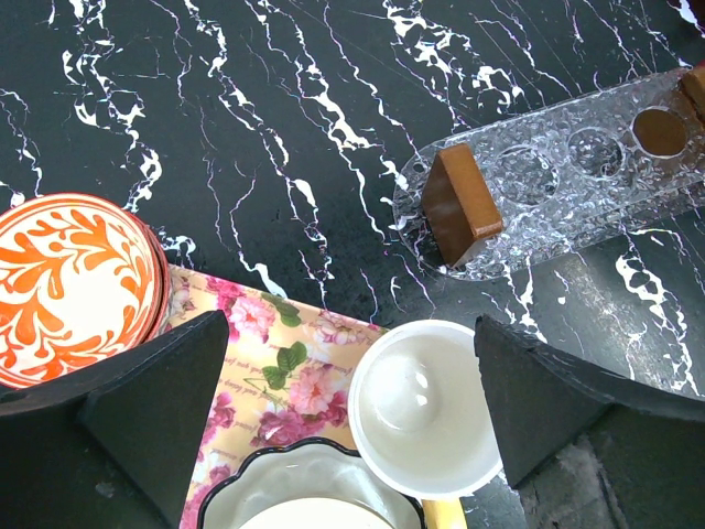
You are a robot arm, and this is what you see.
how far away is pixel (x=496, y=420) from the camera in this shot Answer: approximately 5.0in
which one is more distant pixel (x=466, y=259) or pixel (x=624, y=71) Answer: pixel (x=624, y=71)
how far is pixel (x=624, y=71) from pixel (x=408, y=454) in real life Answer: approximately 14.2in
Please compare pixel (x=408, y=454) and pixel (x=540, y=49) and say which is nearer to the camera. Answer: pixel (x=408, y=454)
Checking: how far is pixel (x=107, y=98) from pixel (x=540, y=49)? Answer: approximately 14.5in
